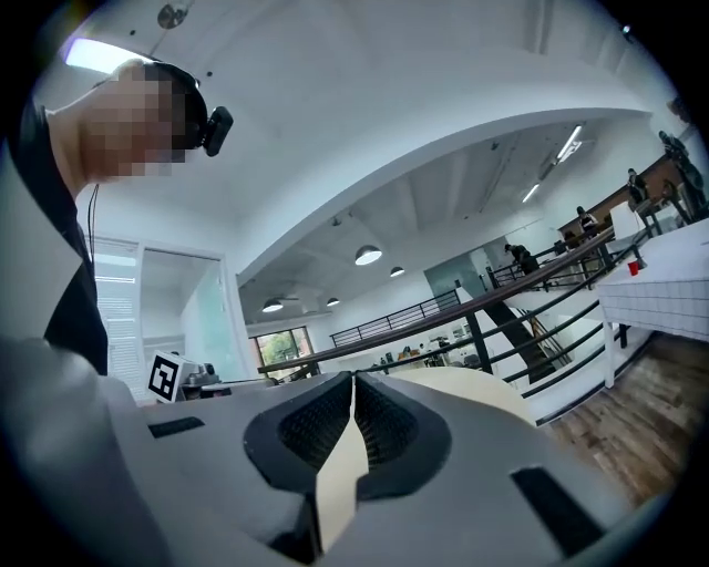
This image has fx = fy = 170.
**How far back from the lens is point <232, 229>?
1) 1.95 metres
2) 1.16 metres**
1) 1.95 metres

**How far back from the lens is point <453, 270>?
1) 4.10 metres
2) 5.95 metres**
2) 5.95 metres

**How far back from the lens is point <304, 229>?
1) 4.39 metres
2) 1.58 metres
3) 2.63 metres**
2) 1.58 metres

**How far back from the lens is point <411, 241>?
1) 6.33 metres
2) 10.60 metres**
1) 6.33 metres

